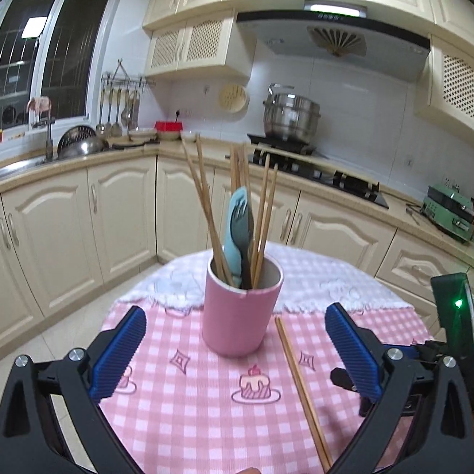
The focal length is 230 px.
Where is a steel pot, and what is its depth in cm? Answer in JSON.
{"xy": [290, 117], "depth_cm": 89.7}
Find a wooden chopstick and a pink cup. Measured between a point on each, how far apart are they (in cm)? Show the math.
Wooden chopstick: pixel (308, 405), depth ≈ 19.2 cm
Pink cup: pixel (235, 316), depth ≈ 21.0 cm
Difference in the image plane ≈ 13.6 cm
Depth difference = 21.0 - 19.2 = 1.8 cm
Straight-line distance = √(difference in the image plane² + depth difference²) = √(13.6² + 1.8²) = 13.7 cm
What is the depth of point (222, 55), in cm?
93.9
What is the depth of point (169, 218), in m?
1.249
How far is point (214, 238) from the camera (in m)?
0.241
